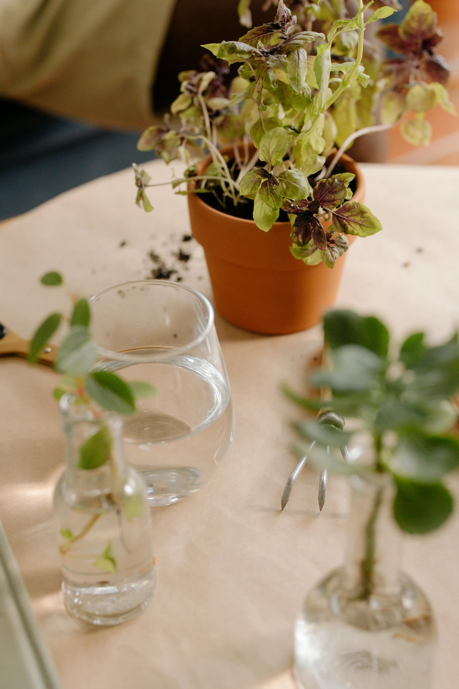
How wide is the terracotta pot at (263, 269), so I know how far to open the claw, in meters? Format: JSON
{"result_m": 0.132}
Give an estimate of the overall length of the glass rim at (164, 354). Use meters. Format: JSON
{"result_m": 0.071}
Given the terracotta pot at (263, 269) and the glass rim at (164, 354), return the one closer to the camera. Format: JSON
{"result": "glass rim"}
Tell me the distance between the plant cutting in water at (91, 408) and the glass vase with plant at (97, 481). Use meters. Format: JSON
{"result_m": 0.050}
